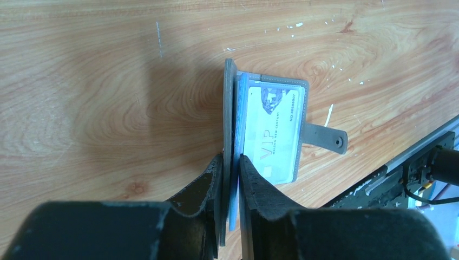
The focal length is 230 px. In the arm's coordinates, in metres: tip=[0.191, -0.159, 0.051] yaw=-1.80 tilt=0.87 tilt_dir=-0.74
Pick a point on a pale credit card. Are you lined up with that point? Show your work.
Pale credit card: at (274, 99)
Where the gripper would land if lowered vertically: (203, 146)
Offset right in the image ≈ 0.061 m
Offset up in the image ≈ 0.038 m
Image right, in the arm's axes = (cos(yaw), sin(yaw)) = (cos(-1.80), sin(-1.80)) = (-0.227, -0.974)
Image up, in the arm's axes = (-sin(yaw), cos(yaw)) = (0.974, -0.227)
Move = offset right * image right + offset up * image up = 0.061 * (-0.227, -0.974) + 0.038 * (0.974, -0.227) = (0.023, -0.068) m
Goal = tip + move = (0.191, -0.159) + (0.023, -0.068) = (0.214, -0.227) m
Length of the move = sqrt(0.023^2 + (-0.068)^2) = 0.072 m
Lined up (within 0.02 m)? 0.072 >= 0.02, so no
